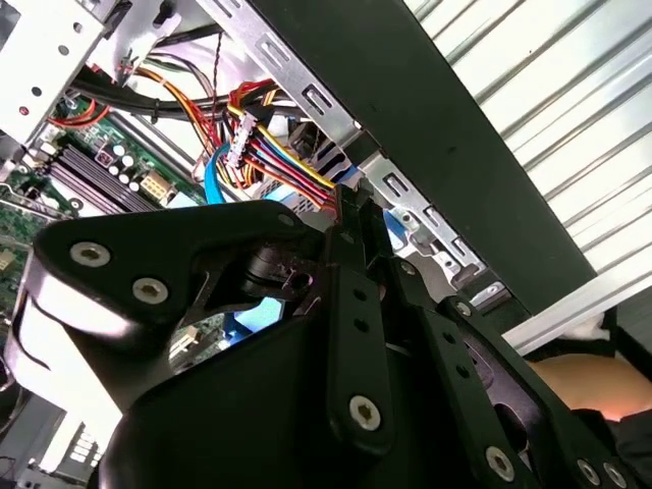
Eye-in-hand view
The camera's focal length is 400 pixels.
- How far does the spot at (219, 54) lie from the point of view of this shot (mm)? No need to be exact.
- 284 mm
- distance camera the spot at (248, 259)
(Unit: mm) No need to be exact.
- 110 mm
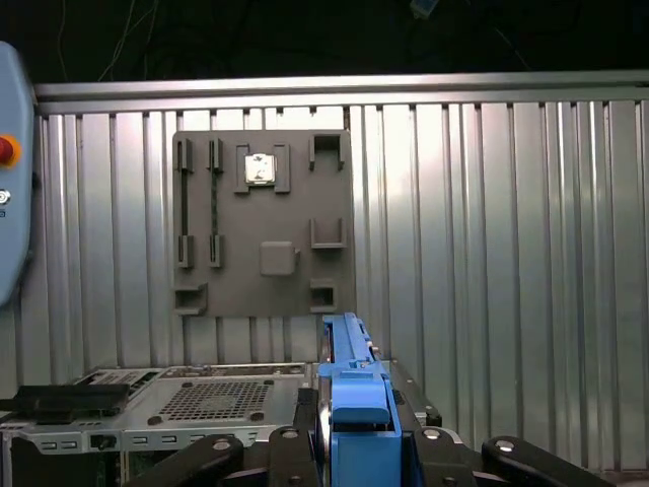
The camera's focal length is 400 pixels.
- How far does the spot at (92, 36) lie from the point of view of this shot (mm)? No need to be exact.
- 1268 mm
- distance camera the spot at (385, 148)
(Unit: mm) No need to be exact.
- 478 mm
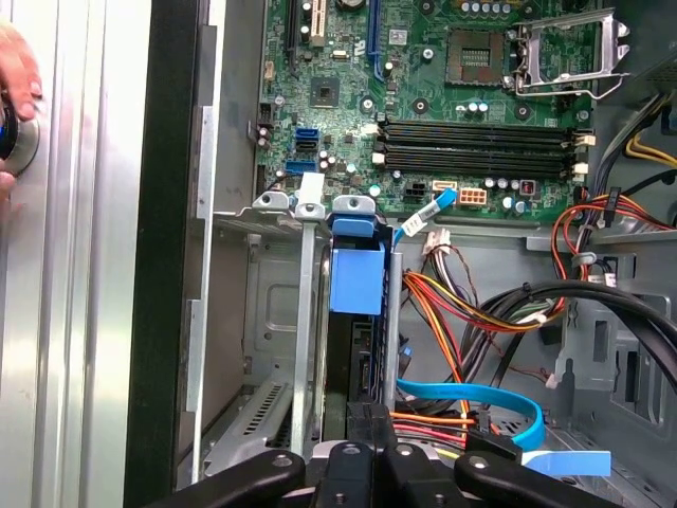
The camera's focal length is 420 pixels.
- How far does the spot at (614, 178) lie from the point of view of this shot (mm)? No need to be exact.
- 312 mm
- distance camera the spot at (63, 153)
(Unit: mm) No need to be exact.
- 340 mm
